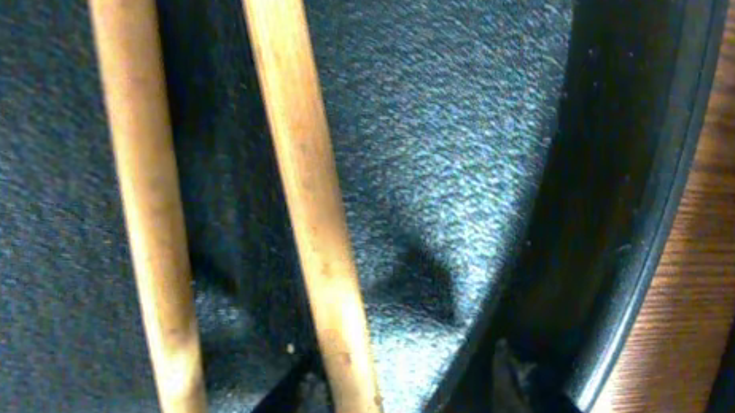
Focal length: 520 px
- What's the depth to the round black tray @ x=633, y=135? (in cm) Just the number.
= 8.6
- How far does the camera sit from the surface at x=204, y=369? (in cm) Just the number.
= 9.5
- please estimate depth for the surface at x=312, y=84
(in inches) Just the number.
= 3.0
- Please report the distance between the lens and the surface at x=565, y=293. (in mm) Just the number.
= 95
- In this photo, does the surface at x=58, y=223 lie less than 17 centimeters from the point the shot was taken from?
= Yes
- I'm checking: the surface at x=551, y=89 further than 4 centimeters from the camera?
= Yes
